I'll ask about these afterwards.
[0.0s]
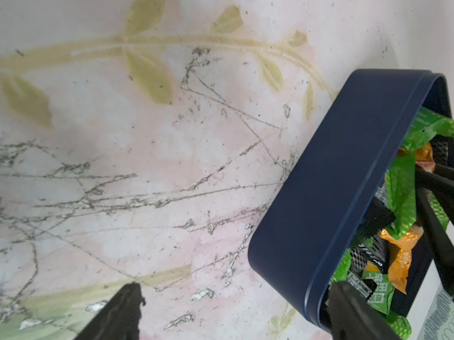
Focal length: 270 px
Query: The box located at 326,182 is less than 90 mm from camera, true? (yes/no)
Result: no
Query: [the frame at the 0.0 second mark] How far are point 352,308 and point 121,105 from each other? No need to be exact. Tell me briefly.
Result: Just about 116 mm.
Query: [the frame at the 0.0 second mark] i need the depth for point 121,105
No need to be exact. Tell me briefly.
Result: Roughly 123 mm from the viewpoint.
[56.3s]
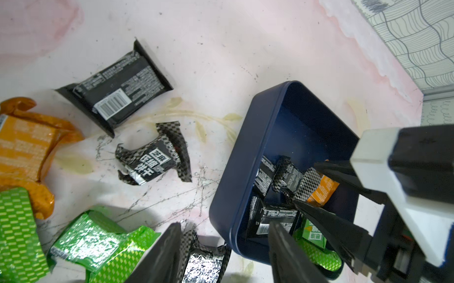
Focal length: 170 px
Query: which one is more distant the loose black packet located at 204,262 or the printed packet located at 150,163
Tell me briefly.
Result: Farther: the loose black packet
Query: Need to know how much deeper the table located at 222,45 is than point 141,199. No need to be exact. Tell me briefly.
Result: Something like 43 mm.
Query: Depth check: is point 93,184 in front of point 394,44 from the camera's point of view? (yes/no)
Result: yes
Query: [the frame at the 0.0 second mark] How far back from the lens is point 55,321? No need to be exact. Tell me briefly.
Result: 135 mm from the camera.
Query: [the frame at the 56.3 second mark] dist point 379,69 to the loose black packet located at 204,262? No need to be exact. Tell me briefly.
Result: Close to 540 mm.
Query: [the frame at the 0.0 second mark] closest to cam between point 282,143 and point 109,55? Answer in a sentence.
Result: Point 109,55 is closer to the camera.
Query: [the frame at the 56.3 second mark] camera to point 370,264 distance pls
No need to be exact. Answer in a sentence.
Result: The camera is 130 mm from point 370,264.
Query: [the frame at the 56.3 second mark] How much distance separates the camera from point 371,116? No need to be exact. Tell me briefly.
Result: Approximately 384 mm.
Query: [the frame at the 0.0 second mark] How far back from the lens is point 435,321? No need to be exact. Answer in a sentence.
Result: That's 653 mm.
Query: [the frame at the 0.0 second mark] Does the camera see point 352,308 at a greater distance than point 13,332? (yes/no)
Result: no
